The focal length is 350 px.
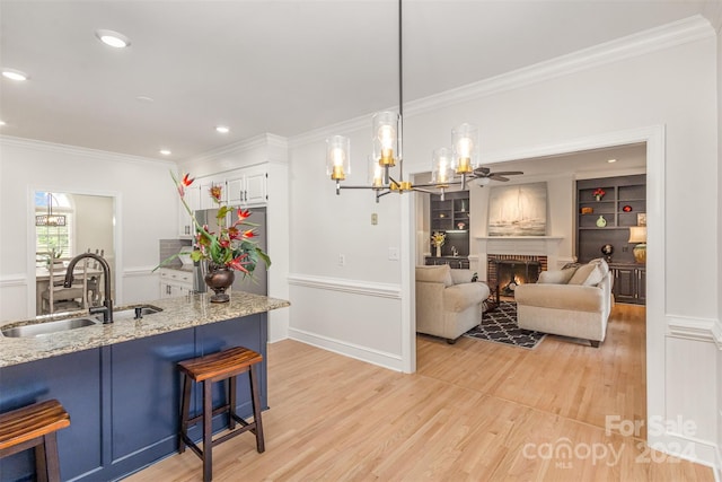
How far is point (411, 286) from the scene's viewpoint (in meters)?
3.52

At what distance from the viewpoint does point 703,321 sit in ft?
6.82

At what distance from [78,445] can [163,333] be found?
2.18 ft

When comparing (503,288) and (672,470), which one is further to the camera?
(503,288)

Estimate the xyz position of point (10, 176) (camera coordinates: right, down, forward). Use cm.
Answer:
(-445, -82, 444)

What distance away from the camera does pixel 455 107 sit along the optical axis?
312 cm

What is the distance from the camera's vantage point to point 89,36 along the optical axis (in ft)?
7.16

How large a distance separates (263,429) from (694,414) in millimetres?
2735

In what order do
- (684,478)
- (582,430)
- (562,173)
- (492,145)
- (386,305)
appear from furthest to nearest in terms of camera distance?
1. (562,173)
2. (386,305)
3. (492,145)
4. (582,430)
5. (684,478)

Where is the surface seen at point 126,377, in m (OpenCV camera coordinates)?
(-1.36, 0.79, 2.03)

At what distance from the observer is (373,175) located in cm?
229

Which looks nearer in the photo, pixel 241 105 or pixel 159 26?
pixel 159 26

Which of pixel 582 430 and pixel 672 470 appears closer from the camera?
pixel 672 470

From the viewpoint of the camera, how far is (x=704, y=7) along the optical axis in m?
1.95

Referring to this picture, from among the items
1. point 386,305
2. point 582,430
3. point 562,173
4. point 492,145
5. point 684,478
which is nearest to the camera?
point 684,478

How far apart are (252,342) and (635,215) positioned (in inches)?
289

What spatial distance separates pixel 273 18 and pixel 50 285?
16.2 feet

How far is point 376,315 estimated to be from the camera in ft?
12.4

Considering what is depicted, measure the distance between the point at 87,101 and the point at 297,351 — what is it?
3279 millimetres

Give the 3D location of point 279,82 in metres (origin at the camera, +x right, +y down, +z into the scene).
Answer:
(-0.68, -1.31, 2.89)

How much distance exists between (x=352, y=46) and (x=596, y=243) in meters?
6.84

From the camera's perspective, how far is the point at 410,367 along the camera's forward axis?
348 cm

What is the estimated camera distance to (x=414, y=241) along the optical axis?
3.57 m
